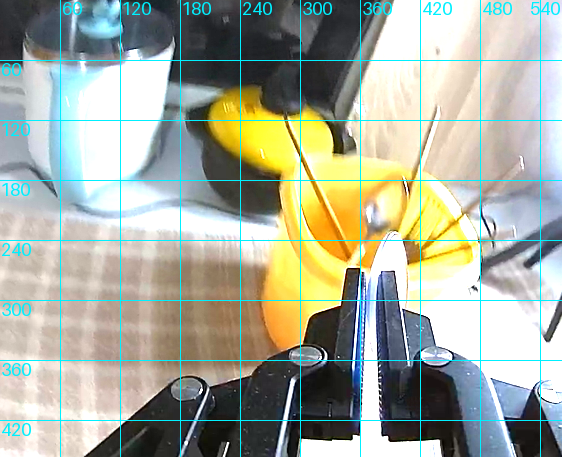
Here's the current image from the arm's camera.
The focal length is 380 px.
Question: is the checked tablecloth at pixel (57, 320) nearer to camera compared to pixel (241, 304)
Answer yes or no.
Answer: Yes.

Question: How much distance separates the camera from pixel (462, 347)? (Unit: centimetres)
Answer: 36.9

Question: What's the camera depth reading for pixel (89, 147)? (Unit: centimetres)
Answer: 33.0

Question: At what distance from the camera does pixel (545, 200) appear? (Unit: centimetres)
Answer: 70.5

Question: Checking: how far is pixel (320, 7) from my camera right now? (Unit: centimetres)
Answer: 48.1

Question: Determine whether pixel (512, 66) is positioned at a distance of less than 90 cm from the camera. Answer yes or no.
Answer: Yes.

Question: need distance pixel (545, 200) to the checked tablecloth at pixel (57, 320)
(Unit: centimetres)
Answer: 89.8

